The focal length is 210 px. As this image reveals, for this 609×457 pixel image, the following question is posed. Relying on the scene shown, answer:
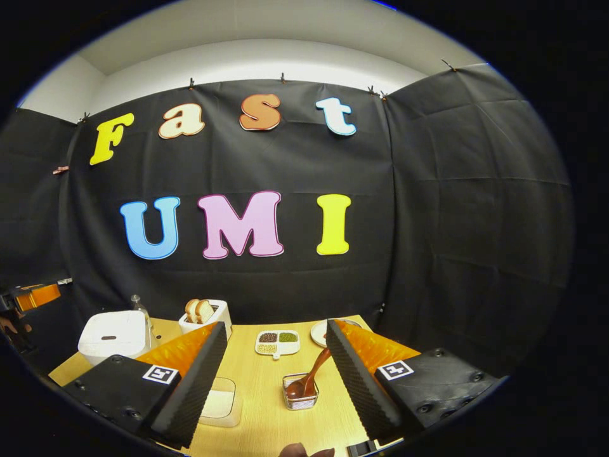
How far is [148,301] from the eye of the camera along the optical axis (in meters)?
0.715

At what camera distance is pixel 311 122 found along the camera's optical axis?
0.858 meters

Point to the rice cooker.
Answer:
(114,336)

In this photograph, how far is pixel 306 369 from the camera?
470mm

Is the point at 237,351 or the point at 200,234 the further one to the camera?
the point at 200,234

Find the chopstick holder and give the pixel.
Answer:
(300, 395)

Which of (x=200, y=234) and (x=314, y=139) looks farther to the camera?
(x=314, y=139)

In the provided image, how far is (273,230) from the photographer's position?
837 millimetres

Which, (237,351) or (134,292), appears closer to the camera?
(237,351)

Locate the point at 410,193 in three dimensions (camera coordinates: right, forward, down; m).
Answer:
(0.520, 0.885, -0.189)

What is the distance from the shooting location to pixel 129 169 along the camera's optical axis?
662mm

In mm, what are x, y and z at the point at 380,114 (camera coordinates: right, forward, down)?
(467, 946, -736)

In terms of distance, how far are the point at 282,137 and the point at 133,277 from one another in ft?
3.403

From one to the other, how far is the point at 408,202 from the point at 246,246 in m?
0.792

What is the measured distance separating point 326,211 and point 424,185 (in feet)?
1.621

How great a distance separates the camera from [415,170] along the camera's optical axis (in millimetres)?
840

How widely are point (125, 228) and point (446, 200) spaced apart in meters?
1.438

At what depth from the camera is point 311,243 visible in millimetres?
874

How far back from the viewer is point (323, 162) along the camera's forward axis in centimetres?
87.5
